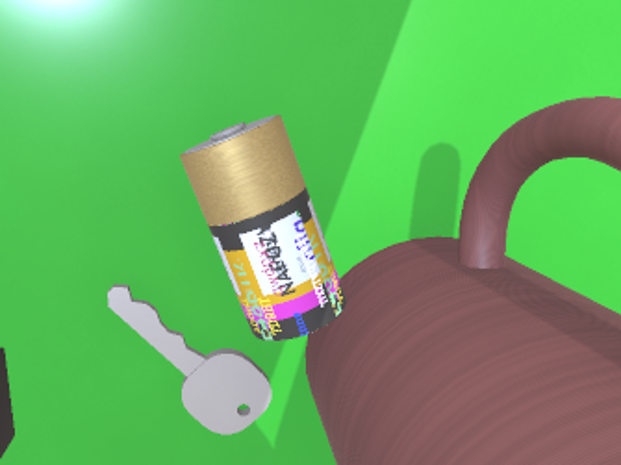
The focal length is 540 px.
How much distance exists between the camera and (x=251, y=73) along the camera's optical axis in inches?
5.42

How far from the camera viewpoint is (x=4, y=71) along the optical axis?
0.413 feet

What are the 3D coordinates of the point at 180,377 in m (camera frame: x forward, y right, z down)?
(0.154, -0.038, 0.043)

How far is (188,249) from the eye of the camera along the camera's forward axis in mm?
145

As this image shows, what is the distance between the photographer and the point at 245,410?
0.16m

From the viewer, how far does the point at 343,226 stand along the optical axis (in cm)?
15.2

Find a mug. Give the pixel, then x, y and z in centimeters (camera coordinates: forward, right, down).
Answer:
(558, 388), at (8.3, 3.4, 2.2)

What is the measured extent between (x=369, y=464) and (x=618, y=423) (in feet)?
0.14

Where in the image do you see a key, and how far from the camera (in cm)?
(204, 375), 15.1 cm

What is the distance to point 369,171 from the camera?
15.0 centimetres

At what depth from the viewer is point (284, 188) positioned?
0.12 m

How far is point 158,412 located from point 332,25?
119mm

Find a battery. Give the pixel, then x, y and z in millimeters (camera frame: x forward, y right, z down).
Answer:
[266,228], at (121, -10, -1)

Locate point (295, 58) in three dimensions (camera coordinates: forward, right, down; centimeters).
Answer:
(13.9, -0.4, -4.4)

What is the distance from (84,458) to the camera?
15.4cm
